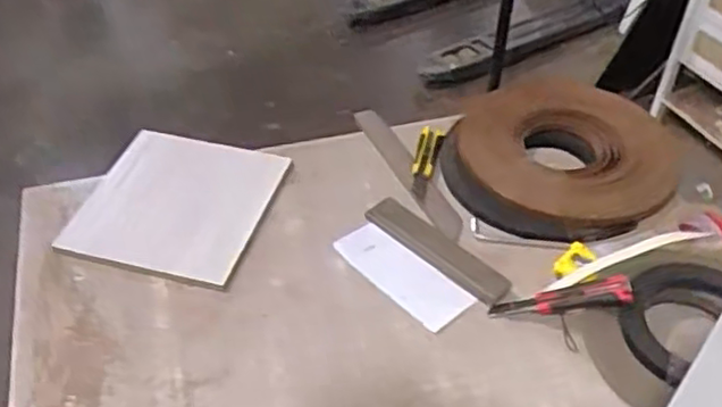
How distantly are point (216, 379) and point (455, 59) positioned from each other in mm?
2153

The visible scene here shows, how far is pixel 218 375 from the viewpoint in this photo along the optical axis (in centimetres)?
93.9

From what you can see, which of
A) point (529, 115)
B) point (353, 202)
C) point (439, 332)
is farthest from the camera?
point (529, 115)

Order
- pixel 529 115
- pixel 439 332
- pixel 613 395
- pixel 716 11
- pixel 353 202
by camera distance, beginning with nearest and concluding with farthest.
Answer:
pixel 613 395 → pixel 439 332 → pixel 353 202 → pixel 529 115 → pixel 716 11

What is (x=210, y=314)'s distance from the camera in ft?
3.332

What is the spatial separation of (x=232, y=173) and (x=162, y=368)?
352 millimetres

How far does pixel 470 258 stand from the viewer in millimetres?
1086

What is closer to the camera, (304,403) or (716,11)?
(304,403)

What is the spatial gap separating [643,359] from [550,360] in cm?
11.3

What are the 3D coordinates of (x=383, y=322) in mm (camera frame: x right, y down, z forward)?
(30, 160, 1020)

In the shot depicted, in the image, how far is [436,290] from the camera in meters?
1.047

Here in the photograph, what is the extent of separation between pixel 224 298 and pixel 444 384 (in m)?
0.320

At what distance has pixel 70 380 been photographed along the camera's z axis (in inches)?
36.54

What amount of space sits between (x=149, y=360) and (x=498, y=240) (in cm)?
52.3

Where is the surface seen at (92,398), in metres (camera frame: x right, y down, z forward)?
(-0.324, 0.235, 0.910)

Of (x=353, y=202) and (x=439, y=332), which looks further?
(x=353, y=202)

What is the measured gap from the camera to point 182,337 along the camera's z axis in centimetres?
98.6

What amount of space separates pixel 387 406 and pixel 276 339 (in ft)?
0.556

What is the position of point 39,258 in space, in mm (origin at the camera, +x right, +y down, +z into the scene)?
(-454, 78, 1066)

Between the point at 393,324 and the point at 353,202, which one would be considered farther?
the point at 353,202

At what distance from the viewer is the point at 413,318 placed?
1.026 metres

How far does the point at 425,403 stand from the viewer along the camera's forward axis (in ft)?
3.066

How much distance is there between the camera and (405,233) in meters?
1.115
